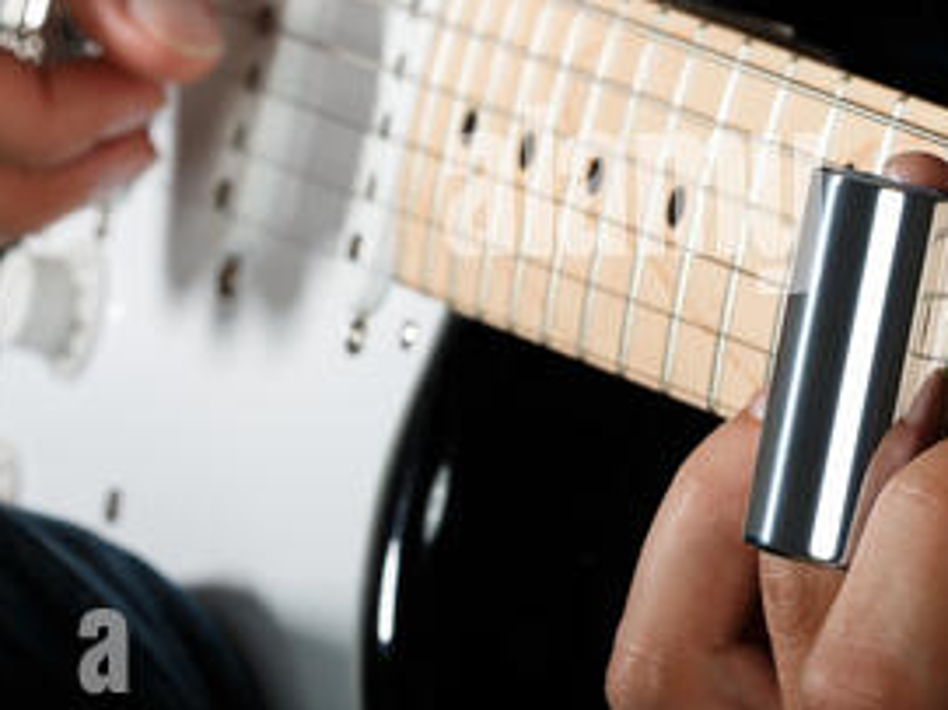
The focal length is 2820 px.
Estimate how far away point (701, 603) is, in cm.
39.7
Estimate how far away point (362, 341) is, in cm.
49.9
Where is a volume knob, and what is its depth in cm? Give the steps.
Position in the image: (40, 306)
Endpoints: (8, 253), (78, 358)
Span in the image = √((78 − 8)² + (358 − 253)²) = 126 px
Real span ≈ 2.5 cm
Distance from the camera = focal length × real span / span in the image = 2820 × 2.5 / 126 = 56.0 cm
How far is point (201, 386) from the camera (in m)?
0.532
